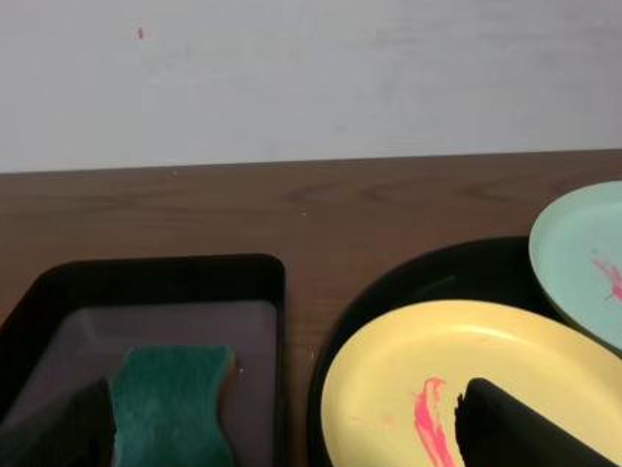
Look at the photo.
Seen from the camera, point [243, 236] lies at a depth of 18.3 in.
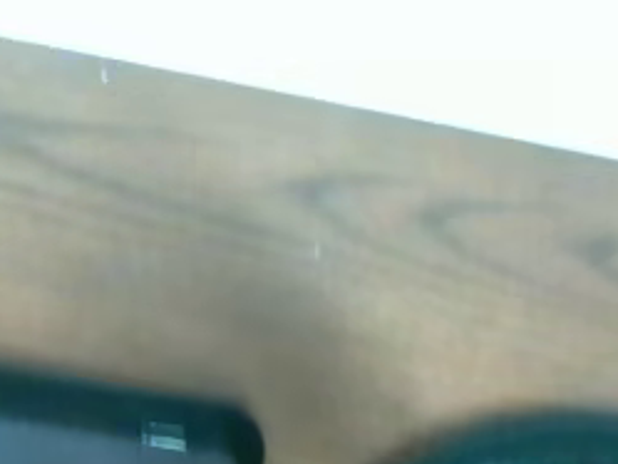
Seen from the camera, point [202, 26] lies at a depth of 21.8 in.
